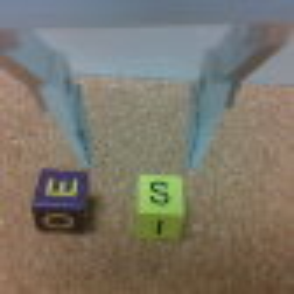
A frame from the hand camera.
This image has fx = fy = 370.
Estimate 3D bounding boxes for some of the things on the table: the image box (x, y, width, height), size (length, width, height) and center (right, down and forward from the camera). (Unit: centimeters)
purple letter cube: [32, 168, 56, 63], [3.7, 3.5, 3.5], [-6.2, 4.2, 27.8] cm
lime green letter cube: [136, 175, 50, 63], [3.6, 3.5, 3.5], [0.9, 4.7, 28.2] cm

